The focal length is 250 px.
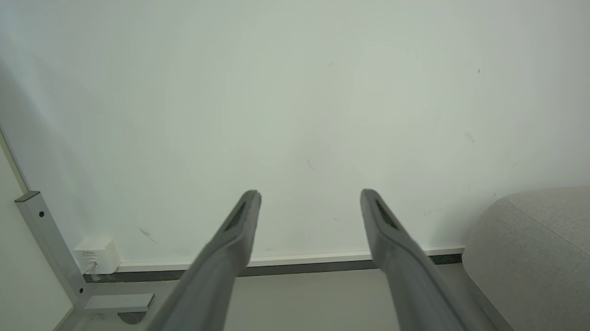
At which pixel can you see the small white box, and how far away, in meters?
(96, 254), 0.661 meters

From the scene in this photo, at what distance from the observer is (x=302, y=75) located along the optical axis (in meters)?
0.56

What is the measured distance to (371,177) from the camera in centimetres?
66.0

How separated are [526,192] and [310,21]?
0.64 m

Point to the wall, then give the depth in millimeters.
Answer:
(304, 87), 573 millimeters

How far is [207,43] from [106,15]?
0.21 meters

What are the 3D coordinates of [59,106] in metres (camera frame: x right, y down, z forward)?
(-0.549, -0.138, 0.569)

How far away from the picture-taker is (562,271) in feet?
1.25

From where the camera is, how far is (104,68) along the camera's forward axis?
546mm

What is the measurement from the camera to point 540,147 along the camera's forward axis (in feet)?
2.11

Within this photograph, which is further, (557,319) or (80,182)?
(80,182)

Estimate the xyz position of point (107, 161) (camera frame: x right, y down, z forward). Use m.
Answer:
(-0.470, -0.010, 0.619)

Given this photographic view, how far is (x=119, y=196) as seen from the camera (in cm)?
65.3

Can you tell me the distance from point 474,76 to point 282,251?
0.69 m

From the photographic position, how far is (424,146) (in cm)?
63.3

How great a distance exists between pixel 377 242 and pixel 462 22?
663 mm

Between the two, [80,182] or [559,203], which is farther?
[80,182]

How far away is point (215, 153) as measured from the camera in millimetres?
621
